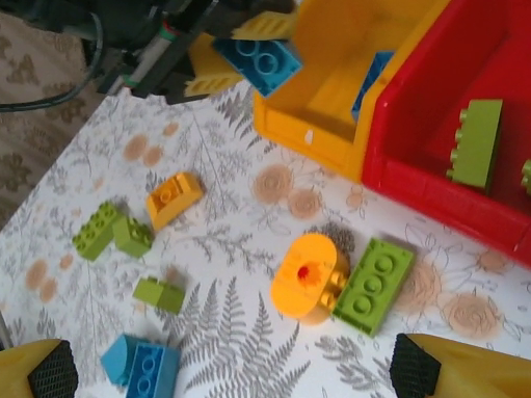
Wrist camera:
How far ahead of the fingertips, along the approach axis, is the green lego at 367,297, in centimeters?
~15.5 cm

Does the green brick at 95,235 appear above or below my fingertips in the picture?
above

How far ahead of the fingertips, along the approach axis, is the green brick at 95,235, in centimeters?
~32.2 cm

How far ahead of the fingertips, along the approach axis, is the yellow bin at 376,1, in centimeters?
~34.7 cm

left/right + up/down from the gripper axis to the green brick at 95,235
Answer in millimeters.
left 146 mm; down 152 mm

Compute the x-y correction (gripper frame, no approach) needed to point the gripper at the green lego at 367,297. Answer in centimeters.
right 9.6 cm; down 10.7 cm

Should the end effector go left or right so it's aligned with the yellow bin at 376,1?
right

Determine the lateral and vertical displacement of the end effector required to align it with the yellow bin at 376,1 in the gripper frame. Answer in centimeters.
right 13.9 cm; up 8.2 cm

